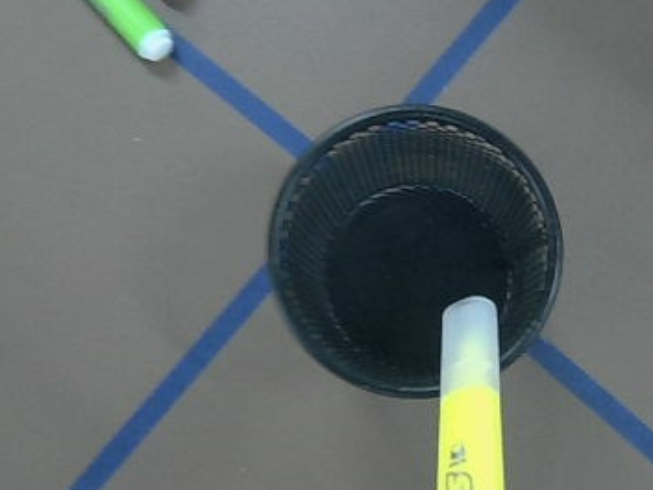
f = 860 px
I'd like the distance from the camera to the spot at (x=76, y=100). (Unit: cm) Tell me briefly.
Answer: The range from the camera to the spot at (x=76, y=100) is 39 centimetres.
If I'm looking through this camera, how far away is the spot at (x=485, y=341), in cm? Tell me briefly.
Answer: The spot at (x=485, y=341) has a depth from the camera of 23 centimetres.
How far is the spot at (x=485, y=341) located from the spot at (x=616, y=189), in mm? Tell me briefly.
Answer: Measured point to point, the spot at (x=485, y=341) and the spot at (x=616, y=189) are 153 millimetres apart.
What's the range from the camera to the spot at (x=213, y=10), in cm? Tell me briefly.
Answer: The depth of the spot at (x=213, y=10) is 39 centimetres.
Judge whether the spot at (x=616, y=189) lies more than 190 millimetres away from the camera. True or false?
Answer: true
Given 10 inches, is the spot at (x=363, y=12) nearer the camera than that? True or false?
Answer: false
